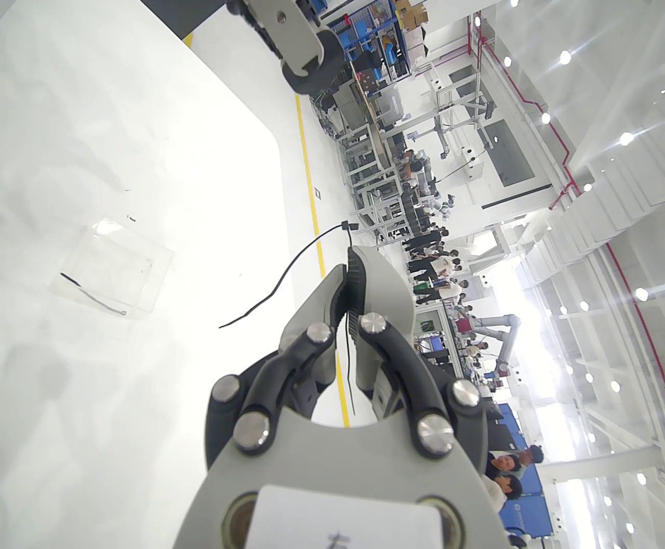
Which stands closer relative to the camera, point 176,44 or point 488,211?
point 176,44

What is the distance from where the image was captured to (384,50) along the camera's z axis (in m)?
4.257

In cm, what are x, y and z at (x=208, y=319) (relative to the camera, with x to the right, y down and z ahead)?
(-22.6, 9.5, 41.8)

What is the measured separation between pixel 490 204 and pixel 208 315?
6.581m

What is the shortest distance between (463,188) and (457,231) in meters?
1.023

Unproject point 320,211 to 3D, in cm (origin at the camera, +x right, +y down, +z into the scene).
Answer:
(-21.7, -61.7, 288.1)

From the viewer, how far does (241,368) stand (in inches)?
17.78

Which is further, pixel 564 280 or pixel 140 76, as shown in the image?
pixel 564 280

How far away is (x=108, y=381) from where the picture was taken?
26.7 centimetres

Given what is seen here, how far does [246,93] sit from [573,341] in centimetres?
778.4

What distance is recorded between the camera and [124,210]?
0.336 metres

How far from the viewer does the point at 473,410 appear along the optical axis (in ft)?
0.219

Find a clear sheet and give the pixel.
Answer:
(149,262)

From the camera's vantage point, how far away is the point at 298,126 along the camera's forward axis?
3019 millimetres

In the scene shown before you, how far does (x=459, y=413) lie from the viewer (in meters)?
0.066

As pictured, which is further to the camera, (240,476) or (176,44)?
(176,44)

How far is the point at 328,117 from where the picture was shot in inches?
161.49

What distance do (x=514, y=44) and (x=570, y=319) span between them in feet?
19.658
